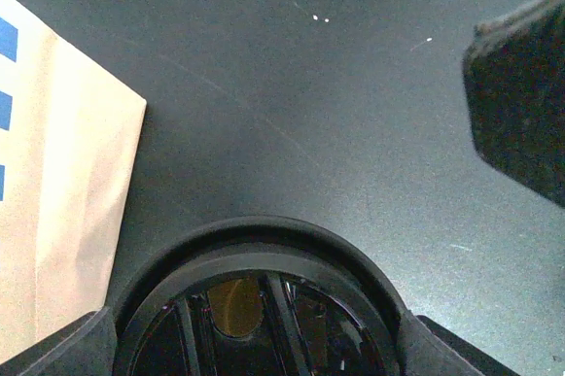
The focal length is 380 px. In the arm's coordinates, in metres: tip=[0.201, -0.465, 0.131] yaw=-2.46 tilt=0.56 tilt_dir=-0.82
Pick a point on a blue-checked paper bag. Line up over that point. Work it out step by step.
Blue-checked paper bag: pixel (41, 127)
Going straight down, the gripper lands at: (259, 325)
Offset right in the image ≈ -0.084 m
Offset up in the image ≈ 0.067 m
Image right, in the arm's axes = (cos(yaw), sin(yaw)) = (cos(-2.46), sin(-2.46)) = (-0.777, -0.630)
Image up, in the arm's axes = (-sin(yaw), cos(yaw)) = (0.630, -0.777)
Move = offset right × image right + offset up × image up = -0.084 × (-0.777, -0.630) + 0.067 × (0.630, -0.777) = (0.107, 0.001) m
Target = tip + move = (0.201, -0.465) + (0.107, 0.001) = (0.308, -0.464) m
Distance to move = √(0.107² + 0.001²) = 0.107 m
Lined up before the move (within 0.02 m)? 0.107 ≥ 0.02, so no
